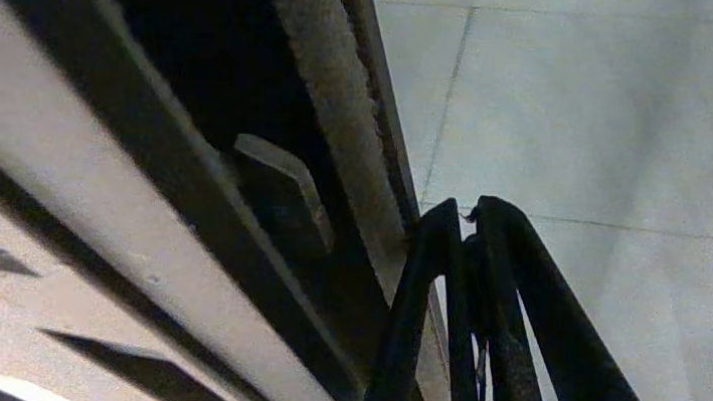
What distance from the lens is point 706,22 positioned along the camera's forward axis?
1522 mm

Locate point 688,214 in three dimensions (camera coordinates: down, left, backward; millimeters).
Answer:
(29, -702, -1303)

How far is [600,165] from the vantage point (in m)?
1.415

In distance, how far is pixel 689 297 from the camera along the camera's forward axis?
1.215 meters

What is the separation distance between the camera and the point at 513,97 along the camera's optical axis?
61.56 inches

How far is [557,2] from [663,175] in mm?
565

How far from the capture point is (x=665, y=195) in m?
1.339

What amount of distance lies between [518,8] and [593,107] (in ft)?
1.201

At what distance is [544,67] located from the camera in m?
1.581

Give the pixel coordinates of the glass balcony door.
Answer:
(100, 129)

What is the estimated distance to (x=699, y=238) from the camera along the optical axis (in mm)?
1271

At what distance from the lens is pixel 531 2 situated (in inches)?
66.29

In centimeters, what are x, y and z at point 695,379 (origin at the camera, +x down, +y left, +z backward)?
(33.7, -64.0, -114.2)

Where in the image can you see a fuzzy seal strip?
[316, 27]

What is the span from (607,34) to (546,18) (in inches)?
6.40
